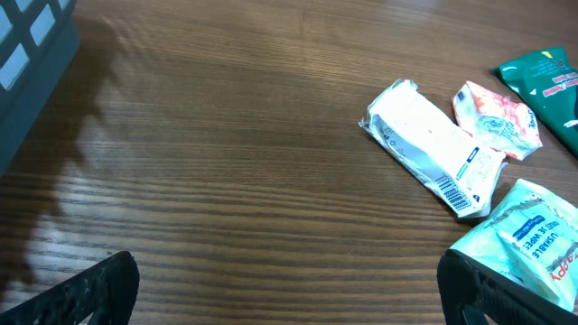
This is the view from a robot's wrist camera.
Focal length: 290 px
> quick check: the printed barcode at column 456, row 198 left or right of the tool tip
right
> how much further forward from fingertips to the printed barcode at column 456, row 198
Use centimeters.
roughly 12.5 cm
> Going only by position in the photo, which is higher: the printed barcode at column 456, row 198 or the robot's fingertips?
the printed barcode at column 456, row 198
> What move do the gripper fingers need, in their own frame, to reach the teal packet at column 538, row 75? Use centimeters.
28.9 cm right, 1.5 cm up, 27.8 cm forward
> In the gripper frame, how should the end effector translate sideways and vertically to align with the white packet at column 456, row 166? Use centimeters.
13.4 cm right, 3.4 cm down
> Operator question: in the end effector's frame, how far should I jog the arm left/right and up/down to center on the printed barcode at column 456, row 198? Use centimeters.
13.2 cm right, 5.4 cm down
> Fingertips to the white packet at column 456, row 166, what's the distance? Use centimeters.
roughly 19.7 cm
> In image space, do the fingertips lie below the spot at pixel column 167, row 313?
no
